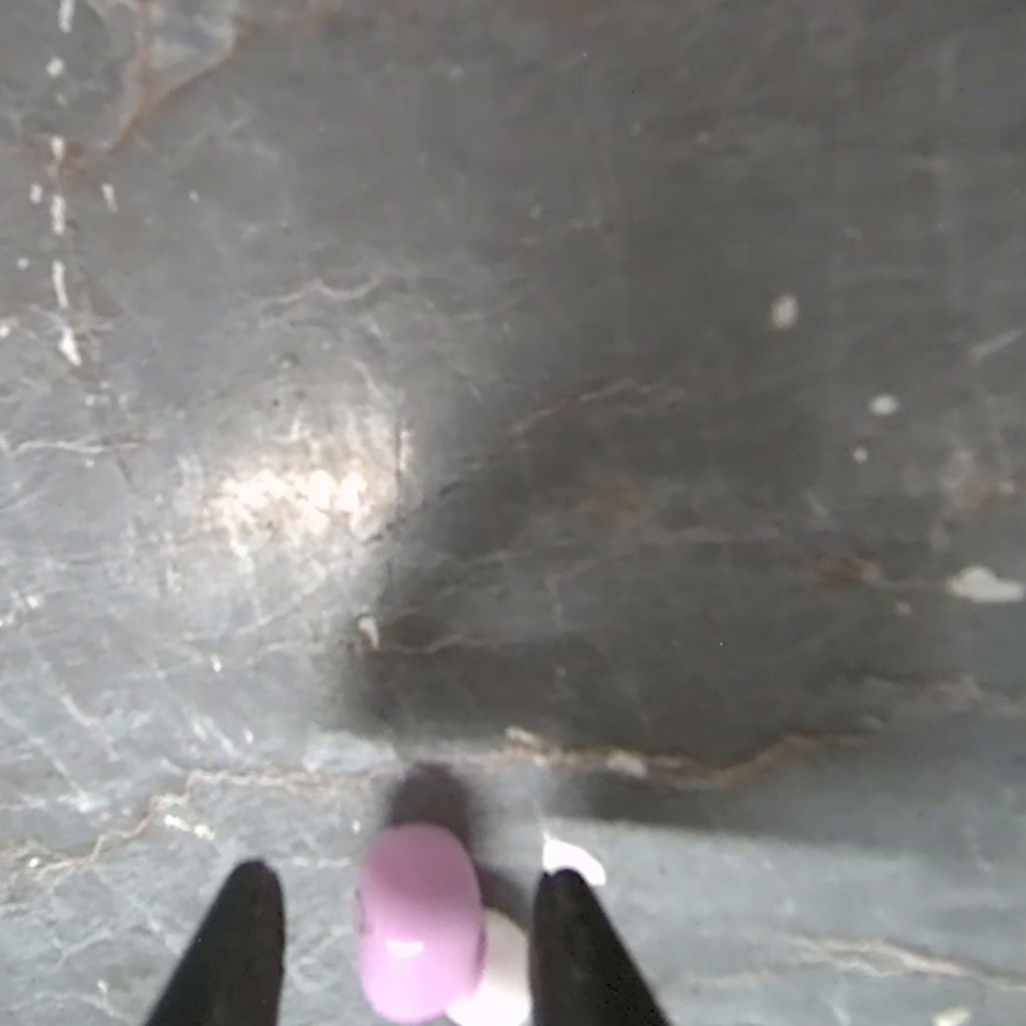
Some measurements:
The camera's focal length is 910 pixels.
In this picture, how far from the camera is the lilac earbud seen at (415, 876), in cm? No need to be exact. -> That's 11 centimeters.
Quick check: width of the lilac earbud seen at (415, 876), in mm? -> 14 millimeters or so.
